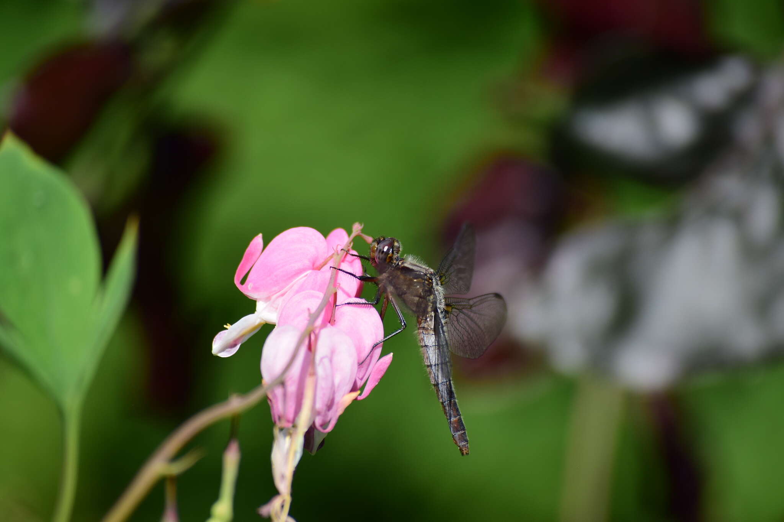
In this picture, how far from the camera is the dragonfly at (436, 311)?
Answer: 17.4cm
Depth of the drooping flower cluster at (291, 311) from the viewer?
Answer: 15.0cm
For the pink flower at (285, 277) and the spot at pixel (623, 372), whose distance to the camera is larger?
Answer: the spot at pixel (623, 372)
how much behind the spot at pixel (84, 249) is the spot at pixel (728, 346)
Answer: 5.1cm
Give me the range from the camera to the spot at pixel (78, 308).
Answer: 16.6cm
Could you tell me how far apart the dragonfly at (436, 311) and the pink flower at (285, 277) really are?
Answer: 3.4cm
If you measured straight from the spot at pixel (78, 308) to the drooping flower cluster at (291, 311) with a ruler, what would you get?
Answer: 4.4cm
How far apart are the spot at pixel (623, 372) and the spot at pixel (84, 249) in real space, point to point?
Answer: 13.1cm
